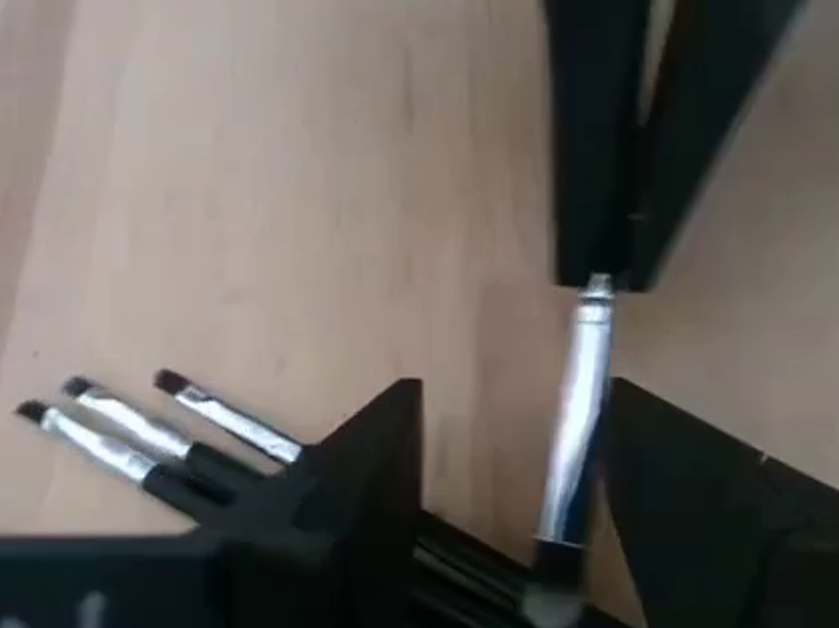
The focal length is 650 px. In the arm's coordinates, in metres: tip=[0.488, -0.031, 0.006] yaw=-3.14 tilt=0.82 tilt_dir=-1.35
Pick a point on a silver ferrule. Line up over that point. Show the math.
Silver ferrule: pixel (597, 297)
Where the gripper would land: (521, 423)
Gap right in the image: about 0.015 m
Gap up in the image: about 0.013 m
Image right, in the arm's axes = (cos(yaw), sin(yaw)) = (cos(-3.14), sin(-3.14)) = (-1.000, -0.002)
Image up, in the arm's axes = (-sin(yaw), cos(yaw)) = (0.002, -1.000)
Move = gap right * image right + gap up * image up = 0.015 * (-1.000, -0.002) + 0.013 * (0.002, -1.000) = (-0.015, -0.013) m
Target = tip + move = (0.488, -0.031) + (-0.015, -0.013) = (0.473, -0.044) m
Distance to move = sqrt((-0.015)^2 + (-0.013)^2) = 0.01985 m
Lined up before the move (within 0.02 m)? 0.01985 < 0.02, so yes
